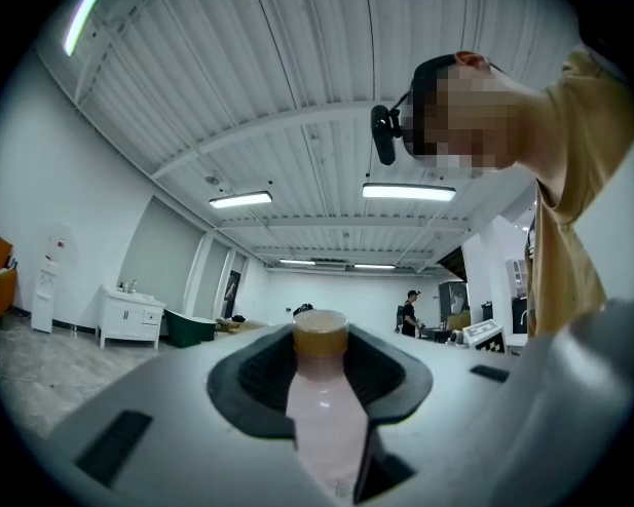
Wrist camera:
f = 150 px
Given pixel 307,111 and pixel 370,322, the farther one from the lens is pixel 370,322.
The distance between the lens and pixel 383,203 is 2.24 m.
Relative to the camera, pixel 389,202 sits at a depth of 2.19 m.
A straight line from pixel 370,322 to pixel 390,316 would be 0.65 m long.
Pixel 239,123 sits 1.22 m from the camera.
Between pixel 396,216 and pixel 307,111, the distance is 2.11 m.
Pixel 396,216 and pixel 390,316 differ in depth, and the closer of them is pixel 396,216.
